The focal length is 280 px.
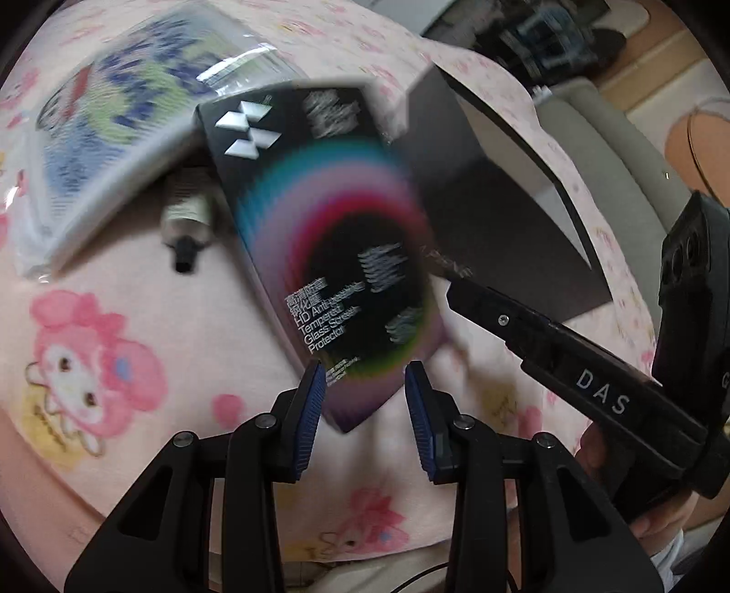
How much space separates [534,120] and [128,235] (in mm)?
1379

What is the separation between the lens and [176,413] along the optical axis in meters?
0.099

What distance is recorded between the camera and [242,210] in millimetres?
106

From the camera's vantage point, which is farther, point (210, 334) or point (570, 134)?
point (570, 134)

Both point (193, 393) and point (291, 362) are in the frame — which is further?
point (291, 362)

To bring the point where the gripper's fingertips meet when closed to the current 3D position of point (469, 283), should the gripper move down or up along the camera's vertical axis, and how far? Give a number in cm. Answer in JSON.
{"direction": "up", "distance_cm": 4.1}

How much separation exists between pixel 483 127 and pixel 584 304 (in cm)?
26.2

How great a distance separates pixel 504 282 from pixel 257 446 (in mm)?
232

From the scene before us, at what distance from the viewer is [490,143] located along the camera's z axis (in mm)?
325

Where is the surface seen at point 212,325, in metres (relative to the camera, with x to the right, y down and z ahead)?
(-0.074, 0.014, 0.123)

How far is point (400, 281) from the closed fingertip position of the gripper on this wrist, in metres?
0.054

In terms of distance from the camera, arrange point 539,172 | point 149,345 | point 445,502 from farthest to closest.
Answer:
1. point 539,172
2. point 445,502
3. point 149,345

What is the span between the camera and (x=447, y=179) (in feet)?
0.514

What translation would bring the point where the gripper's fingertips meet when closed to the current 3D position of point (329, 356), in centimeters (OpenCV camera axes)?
(-1.6, -0.7, 0.0)

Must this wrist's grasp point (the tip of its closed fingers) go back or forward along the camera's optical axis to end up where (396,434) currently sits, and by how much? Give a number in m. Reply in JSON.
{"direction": "forward", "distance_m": 0.024}

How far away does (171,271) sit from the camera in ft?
0.389

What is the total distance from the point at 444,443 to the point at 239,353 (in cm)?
10.2

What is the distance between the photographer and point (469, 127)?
15.0cm

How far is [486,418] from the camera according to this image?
18.5 cm

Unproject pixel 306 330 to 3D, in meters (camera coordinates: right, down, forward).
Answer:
(-0.025, 0.015, 0.124)

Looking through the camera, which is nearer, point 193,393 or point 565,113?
point 193,393

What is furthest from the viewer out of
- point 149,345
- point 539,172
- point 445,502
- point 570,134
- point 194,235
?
point 570,134

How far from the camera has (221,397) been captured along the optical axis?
0.375ft

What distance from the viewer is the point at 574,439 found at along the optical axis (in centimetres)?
22.8

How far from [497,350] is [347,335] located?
0.163 m

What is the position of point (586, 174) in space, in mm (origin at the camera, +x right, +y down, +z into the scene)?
(854, -469, 734)
